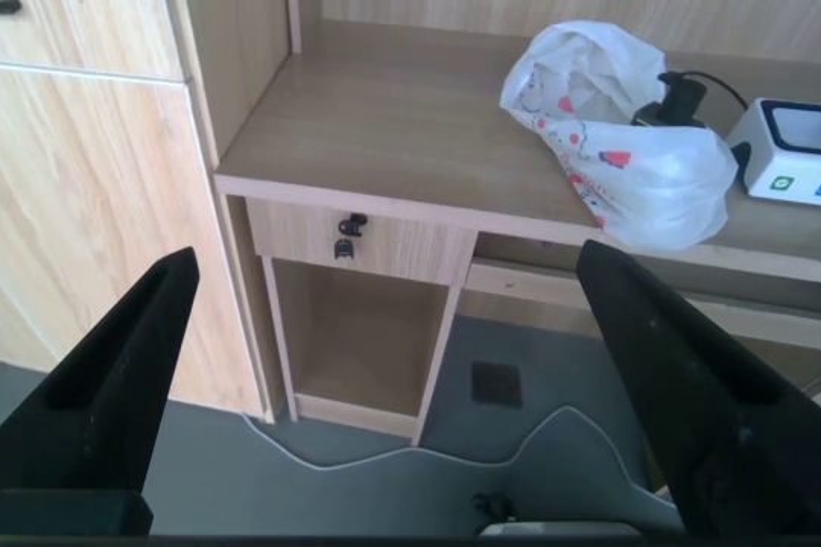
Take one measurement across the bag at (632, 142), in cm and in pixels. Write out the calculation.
Physical span: about 31.1 cm
Edge pixels: (541, 32), (710, 235)
Span in the image = sqrt((710 - 541)^2 + (235 - 32)^2) = 264 px
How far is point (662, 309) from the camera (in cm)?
10.0
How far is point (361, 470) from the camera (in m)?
1.022
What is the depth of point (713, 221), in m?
0.505
